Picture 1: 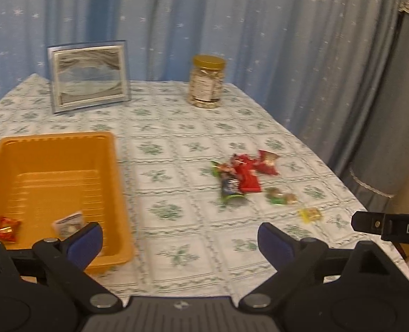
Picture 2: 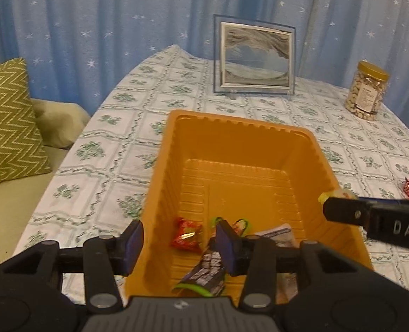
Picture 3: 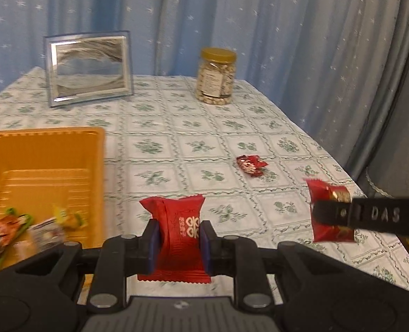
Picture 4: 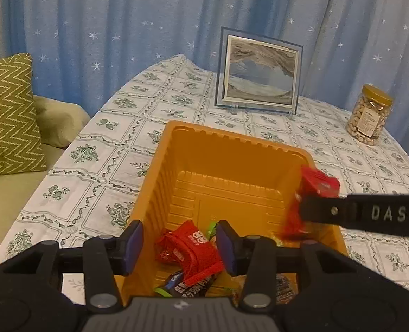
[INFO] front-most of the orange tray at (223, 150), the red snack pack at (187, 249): The red snack pack
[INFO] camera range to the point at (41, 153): 75.7 cm
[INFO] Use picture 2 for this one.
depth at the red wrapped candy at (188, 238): 25.6 cm
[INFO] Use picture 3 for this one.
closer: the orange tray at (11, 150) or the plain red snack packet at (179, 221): The plain red snack packet
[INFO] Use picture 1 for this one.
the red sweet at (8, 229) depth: 27.6 cm
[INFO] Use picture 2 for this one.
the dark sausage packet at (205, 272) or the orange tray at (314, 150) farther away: The orange tray
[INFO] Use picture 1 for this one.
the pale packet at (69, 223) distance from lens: 31.4 cm
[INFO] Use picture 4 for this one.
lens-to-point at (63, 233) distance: 25.2 cm
